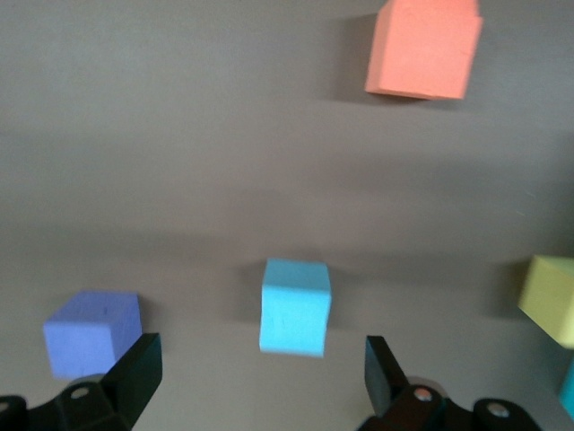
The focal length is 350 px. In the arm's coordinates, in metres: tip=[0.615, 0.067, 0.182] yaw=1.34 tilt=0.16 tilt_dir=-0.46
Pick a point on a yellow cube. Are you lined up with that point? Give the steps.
Yellow cube: at (552, 296)
Spot straight below the gripper: (283, 227)
Offset right in the image ~ 0.248 m
Offset up in the image ~ -0.057 m
Image right, in the arm's axes = (cos(yaw), sin(yaw)) = (cos(1.34), sin(1.34)) = (0.229, 0.973)
Image up, in the arm's axes = (-sin(yaw), cos(yaw)) = (-0.973, 0.229)
Move = offset right * image right + offset up * image up = 0.248 * (0.229, 0.973) + (-0.057) * (-0.973, 0.229) = (0.112, 0.228) m
Target = tip + move = (0.615, 0.067) + (0.112, 0.228) = (0.727, 0.295) m
Length of the move = sqrt(0.112**2 + 0.228**2) = 0.254 m
Lined up (within 0.02 m)? 0.254 >= 0.02, so no
